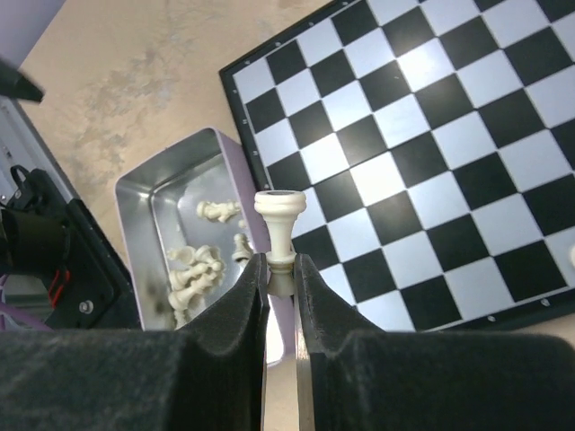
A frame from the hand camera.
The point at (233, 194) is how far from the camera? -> ~34.6 centimeters
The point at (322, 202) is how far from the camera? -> ~30.0 centimeters
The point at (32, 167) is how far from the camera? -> ~46.1 centimeters
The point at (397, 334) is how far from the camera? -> ~3.4 centimeters
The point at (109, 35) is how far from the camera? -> ~45.1 centimeters
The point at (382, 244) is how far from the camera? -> ~27.7 centimeters
